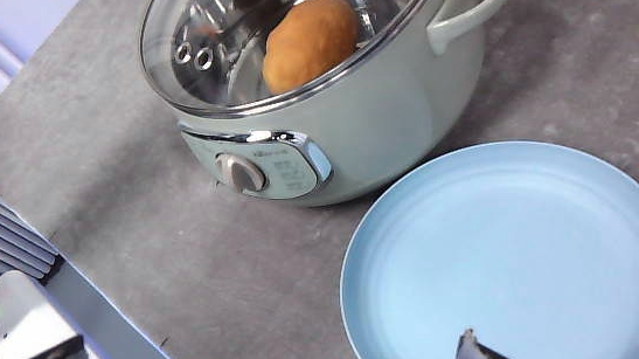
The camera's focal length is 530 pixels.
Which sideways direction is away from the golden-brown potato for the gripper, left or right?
left

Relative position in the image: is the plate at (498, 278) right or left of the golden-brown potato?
right

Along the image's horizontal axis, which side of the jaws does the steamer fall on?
right

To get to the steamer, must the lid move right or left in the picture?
right

